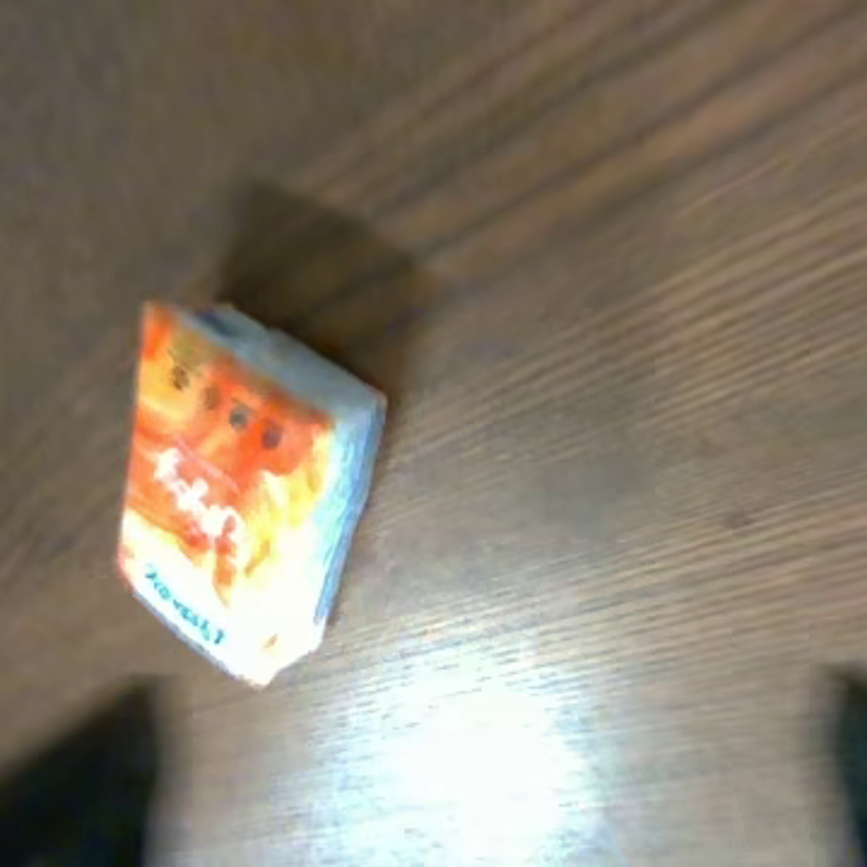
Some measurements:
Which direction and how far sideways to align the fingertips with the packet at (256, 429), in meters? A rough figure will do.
About 0.05 m left.

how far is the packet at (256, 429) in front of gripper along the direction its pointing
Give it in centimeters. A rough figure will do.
Around 7 cm forward.

